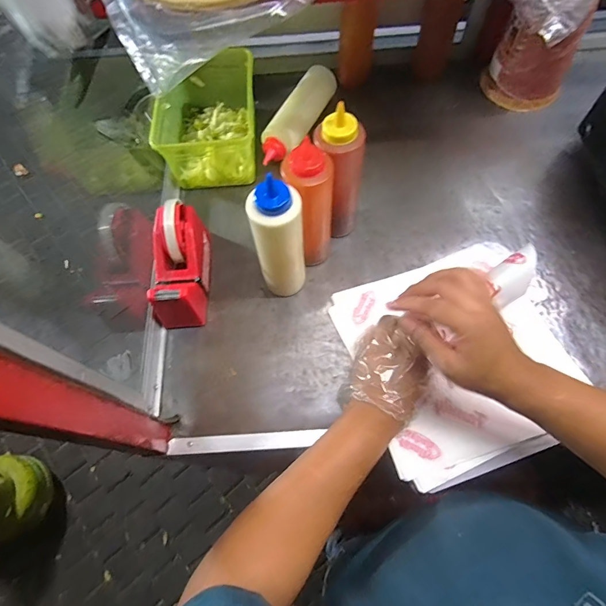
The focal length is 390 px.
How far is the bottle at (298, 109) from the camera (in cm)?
65.1
